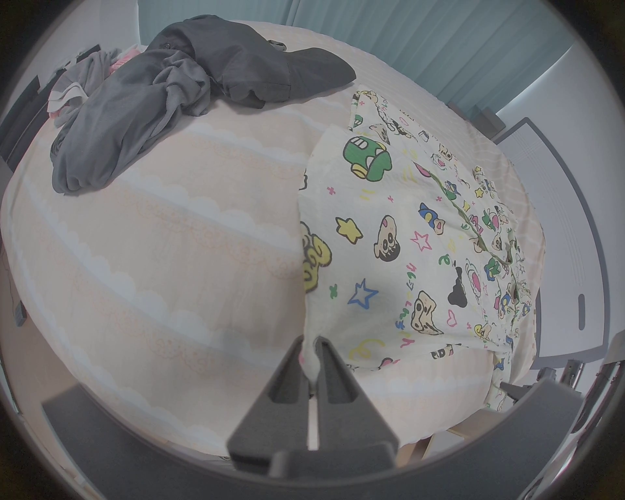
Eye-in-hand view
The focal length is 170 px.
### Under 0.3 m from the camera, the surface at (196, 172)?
yes

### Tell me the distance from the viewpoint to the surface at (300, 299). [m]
Around 0.110 m.

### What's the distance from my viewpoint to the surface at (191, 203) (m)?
The surface at (191, 203) sits about 0.109 m away.

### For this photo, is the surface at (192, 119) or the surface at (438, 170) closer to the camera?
The surface at (192, 119) is in front.

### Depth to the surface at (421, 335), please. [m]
Depth: 0.117 m.

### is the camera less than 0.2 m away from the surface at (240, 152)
yes

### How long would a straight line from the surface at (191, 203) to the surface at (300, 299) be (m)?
About 0.108 m, straight-line.

